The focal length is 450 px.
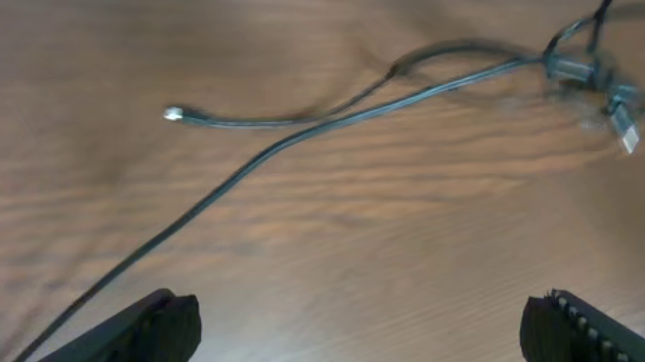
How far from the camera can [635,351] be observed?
0.213ft

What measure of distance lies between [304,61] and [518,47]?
9.60 inches

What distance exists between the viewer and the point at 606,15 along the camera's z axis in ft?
1.707

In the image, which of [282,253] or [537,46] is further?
[537,46]

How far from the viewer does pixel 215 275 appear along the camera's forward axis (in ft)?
1.067

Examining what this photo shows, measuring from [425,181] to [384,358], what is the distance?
0.490 ft

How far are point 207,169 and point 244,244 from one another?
61mm

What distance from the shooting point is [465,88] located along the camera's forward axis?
1.398ft

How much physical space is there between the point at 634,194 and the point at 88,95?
54.5 centimetres

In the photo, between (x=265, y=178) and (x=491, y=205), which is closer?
(x=265, y=178)

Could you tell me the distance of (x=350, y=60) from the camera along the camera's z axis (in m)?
0.389

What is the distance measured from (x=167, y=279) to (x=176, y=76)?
0.474 feet

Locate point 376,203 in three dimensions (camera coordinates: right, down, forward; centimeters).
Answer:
(4.6, 1.8, 37.5)

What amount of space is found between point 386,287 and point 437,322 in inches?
2.20

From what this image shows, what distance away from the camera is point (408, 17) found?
1.371ft

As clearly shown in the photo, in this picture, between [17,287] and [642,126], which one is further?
[642,126]

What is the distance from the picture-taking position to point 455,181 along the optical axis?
404mm

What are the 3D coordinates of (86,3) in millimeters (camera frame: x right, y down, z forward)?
(-166, -126, 326)

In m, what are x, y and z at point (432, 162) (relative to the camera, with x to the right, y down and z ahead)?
(0.099, -0.016, 0.399)

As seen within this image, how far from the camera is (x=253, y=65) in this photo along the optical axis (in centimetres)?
35.9

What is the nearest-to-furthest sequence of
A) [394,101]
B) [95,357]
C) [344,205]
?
1. [95,357]
2. [344,205]
3. [394,101]

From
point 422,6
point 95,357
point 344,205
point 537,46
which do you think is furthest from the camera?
point 537,46

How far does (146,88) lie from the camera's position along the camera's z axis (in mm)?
330
